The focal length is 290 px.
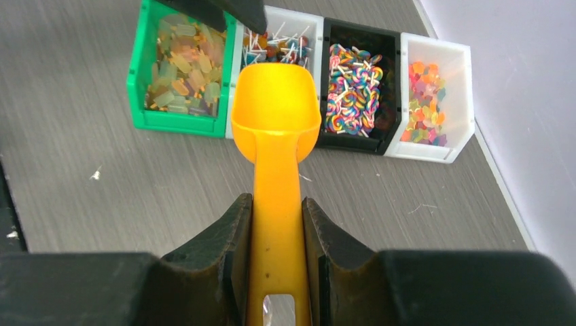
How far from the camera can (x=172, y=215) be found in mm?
408

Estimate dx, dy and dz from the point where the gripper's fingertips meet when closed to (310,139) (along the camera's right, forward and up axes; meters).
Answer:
(0.018, 0.019, 0.034)

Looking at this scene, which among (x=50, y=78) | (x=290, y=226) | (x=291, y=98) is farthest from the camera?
(x=50, y=78)

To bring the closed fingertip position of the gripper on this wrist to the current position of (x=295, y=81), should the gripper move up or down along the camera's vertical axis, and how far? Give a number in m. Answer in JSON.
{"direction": "up", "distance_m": 0.073}

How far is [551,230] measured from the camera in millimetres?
492

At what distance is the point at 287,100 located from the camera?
178 millimetres

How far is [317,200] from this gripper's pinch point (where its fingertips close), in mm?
308

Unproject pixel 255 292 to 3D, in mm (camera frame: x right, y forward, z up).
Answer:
(-10, 107, -46)

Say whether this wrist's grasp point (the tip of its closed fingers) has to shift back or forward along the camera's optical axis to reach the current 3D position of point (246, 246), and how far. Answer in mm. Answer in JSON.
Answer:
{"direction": "back", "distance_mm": 44}

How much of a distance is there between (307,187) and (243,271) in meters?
0.36

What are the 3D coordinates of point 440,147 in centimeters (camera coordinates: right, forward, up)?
(24.3, 45.6, 3.0)

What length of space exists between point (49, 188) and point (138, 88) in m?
0.18

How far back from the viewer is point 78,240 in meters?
0.38

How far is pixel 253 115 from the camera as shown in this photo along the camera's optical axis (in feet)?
0.56

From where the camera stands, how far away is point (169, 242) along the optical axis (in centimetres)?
40.2

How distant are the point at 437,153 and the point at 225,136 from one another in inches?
12.87

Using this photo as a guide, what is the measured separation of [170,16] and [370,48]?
299 mm

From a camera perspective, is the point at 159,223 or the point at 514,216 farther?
the point at 514,216

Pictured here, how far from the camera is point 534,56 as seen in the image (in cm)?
42.9

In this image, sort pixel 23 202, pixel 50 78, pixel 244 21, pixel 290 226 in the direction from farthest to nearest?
pixel 50 78 > pixel 23 202 > pixel 244 21 > pixel 290 226

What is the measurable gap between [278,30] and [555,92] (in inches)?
16.18

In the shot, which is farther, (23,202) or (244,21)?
(23,202)

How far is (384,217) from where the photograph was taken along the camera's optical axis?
0.47 metres

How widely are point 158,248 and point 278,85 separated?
0.32 m

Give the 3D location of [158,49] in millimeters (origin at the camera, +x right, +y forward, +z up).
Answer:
(-178, 413, 165)

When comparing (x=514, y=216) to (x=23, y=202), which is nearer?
(x=23, y=202)

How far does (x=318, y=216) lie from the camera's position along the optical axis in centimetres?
10.9
